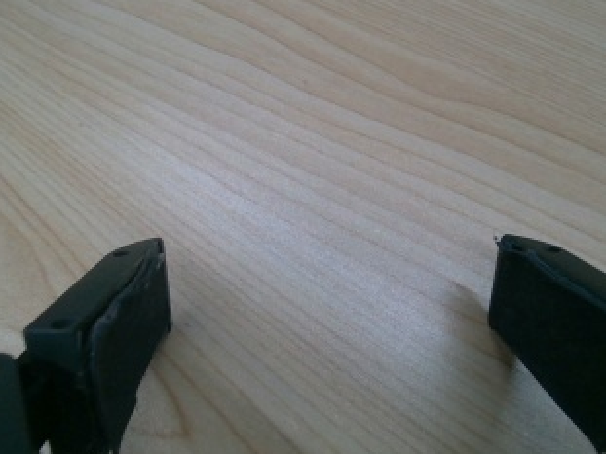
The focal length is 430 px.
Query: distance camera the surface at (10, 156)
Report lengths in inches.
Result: Roughly 4.9 inches.
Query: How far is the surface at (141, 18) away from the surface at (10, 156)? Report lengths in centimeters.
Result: About 7.2 centimeters.
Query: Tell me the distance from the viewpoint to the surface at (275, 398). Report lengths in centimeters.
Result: 9.4 centimeters.
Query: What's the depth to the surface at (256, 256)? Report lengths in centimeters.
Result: I'd estimate 11.1 centimeters.
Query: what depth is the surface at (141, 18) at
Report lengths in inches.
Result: The depth is 6.2 inches.
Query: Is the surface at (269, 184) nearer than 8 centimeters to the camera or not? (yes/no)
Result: No.
